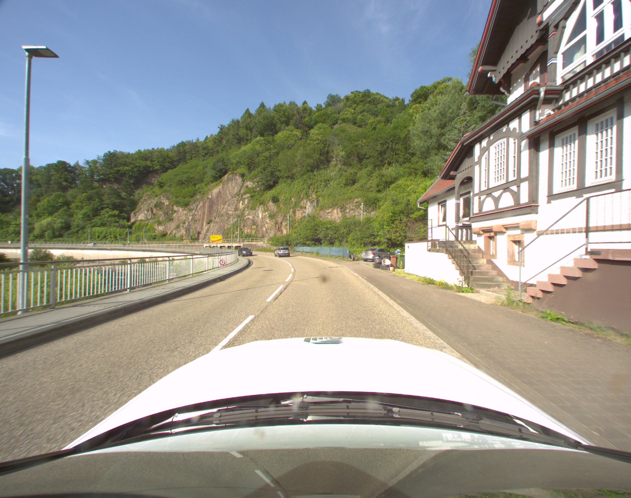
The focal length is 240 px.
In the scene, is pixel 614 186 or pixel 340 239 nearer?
pixel 614 186

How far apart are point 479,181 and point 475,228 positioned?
1.71 meters

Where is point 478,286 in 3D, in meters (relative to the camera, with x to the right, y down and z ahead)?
(4.97, 1.21, 7.40)

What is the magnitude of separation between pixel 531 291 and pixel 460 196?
342 inches

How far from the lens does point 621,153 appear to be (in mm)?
4611

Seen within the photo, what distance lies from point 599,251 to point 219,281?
1343cm

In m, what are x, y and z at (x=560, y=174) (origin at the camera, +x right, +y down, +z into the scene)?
(5.99, -1.80, 5.87)

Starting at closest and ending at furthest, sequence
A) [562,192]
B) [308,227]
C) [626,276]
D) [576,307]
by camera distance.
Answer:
[626,276]
[576,307]
[562,192]
[308,227]

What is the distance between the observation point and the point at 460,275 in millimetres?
7846

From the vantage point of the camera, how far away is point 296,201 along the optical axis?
6556cm

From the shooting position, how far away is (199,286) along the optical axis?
1078cm

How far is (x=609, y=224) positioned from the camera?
188 inches

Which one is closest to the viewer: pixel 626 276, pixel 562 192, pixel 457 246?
pixel 626 276

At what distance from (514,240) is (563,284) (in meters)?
2.98

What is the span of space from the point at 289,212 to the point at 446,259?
59.3 meters

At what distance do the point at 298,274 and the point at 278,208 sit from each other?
58662 millimetres

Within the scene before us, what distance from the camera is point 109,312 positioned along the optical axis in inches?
234

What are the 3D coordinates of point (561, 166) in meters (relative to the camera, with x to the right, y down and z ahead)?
(5.99, -1.99, 5.86)

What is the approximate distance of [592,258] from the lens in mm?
4199

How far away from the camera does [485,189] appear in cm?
813

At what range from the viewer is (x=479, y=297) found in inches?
255

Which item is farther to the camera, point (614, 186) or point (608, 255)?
point (614, 186)

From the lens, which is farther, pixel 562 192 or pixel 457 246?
pixel 457 246
